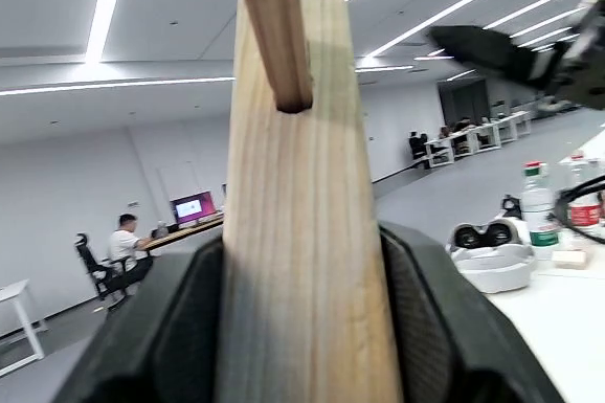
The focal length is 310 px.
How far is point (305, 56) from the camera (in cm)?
7.9
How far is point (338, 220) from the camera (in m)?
0.08
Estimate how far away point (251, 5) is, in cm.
6.6
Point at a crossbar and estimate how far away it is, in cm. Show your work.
Position in the image: (276, 16)
Opposite edges: (254, 35), (302, 24)
Size in pixels = sqrt((302 - 254)^2 + (35 - 24)^2) = 49 px
Physical size ≈ 1.1 cm
Depth = focal length * physical size / size in pixels = 310 * 1.1 / 49 = 7.0 cm
